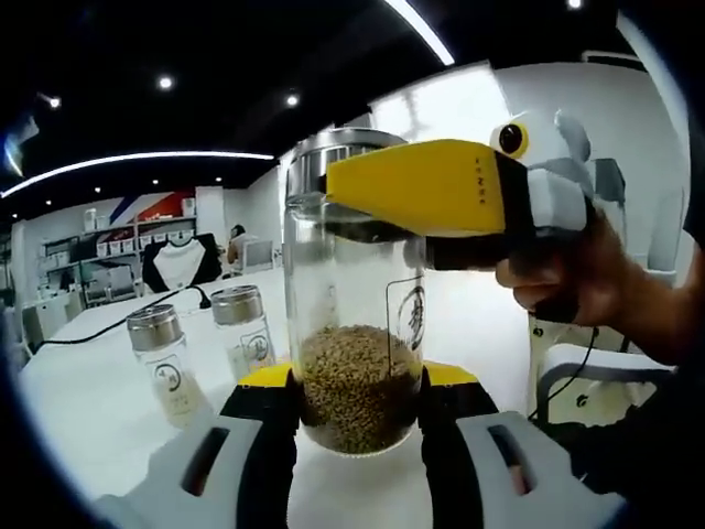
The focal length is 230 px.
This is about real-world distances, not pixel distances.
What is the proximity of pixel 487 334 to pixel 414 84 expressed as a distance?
279.1cm

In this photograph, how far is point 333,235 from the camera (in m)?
0.069

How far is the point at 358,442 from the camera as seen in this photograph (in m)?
0.072

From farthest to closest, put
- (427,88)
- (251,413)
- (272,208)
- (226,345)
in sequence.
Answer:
(272,208) → (427,88) → (226,345) → (251,413)

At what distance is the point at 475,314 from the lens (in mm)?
282

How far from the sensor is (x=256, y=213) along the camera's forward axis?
440.9cm

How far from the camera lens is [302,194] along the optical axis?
6.9 cm

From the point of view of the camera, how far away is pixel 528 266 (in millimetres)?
74

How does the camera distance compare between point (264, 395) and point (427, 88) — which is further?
point (427, 88)

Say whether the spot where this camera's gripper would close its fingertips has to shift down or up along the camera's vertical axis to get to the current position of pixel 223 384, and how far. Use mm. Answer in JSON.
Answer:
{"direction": "down", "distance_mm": 60}

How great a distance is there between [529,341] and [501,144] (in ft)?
0.603

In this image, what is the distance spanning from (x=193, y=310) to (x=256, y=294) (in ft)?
1.366

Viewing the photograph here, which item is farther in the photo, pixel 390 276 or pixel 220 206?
pixel 220 206

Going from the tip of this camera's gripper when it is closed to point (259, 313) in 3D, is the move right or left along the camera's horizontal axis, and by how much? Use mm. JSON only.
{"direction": "left", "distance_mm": 75}

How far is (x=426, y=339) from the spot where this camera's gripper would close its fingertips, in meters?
0.138

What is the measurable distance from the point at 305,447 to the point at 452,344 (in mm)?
171

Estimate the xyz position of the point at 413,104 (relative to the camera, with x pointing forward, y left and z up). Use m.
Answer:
(2.069, -0.593, 1.775)

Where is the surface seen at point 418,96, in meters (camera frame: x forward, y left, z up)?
(2.011, -0.641, 1.859)

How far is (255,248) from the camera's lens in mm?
2325

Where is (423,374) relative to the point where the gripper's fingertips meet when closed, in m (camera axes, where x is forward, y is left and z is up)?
(-0.028, -0.032, 0.000)

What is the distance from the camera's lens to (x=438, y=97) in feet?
6.150

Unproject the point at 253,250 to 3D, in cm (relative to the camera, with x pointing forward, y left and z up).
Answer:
(232.2, 114.1, 15.6)

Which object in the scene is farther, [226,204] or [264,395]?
[226,204]

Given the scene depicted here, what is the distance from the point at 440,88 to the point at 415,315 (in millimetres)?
2705

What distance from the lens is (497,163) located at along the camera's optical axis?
0.053 metres

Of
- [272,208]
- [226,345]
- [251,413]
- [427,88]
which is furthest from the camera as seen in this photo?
[272,208]

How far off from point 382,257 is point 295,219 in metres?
0.031
